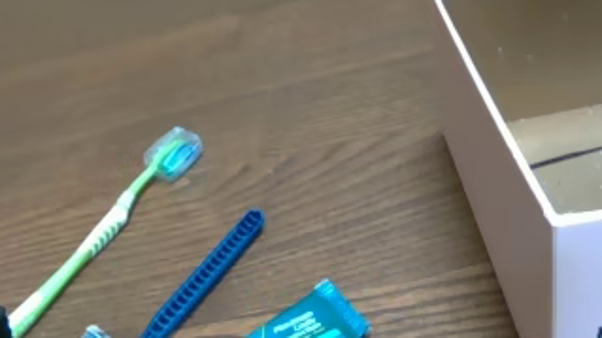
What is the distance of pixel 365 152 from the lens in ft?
1.237

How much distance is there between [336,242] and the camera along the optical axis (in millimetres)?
324

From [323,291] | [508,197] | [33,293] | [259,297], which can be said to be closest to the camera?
[508,197]

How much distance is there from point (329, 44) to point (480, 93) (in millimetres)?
285

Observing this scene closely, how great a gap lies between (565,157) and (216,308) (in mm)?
200

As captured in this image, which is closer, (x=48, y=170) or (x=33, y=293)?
(x=33, y=293)

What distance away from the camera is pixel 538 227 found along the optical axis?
0.186 meters

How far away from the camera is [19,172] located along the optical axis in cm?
45.2

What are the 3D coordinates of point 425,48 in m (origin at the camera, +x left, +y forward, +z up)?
(-0.094, 0.459, 0.092)

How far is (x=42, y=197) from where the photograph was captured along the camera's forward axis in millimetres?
419

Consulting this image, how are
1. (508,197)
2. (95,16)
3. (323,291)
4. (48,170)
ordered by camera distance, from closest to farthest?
1. (508,197)
2. (323,291)
3. (48,170)
4. (95,16)

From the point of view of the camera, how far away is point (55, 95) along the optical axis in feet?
1.772

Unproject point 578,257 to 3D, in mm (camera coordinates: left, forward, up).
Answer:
(-79, 176, -25)

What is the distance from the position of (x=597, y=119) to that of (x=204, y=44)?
0.338 meters

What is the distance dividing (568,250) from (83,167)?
1.148ft

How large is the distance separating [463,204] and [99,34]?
0.420 meters

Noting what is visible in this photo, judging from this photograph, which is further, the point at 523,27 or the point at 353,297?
the point at 523,27

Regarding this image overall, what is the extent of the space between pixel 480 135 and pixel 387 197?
10.4 centimetres

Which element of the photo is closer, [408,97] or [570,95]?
[570,95]

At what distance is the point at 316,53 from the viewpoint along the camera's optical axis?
0.491m

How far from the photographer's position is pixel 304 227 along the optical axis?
33.8cm

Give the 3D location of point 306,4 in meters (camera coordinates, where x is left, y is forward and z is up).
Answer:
(-0.005, 0.567, 0.155)

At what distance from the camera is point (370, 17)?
20.34 inches
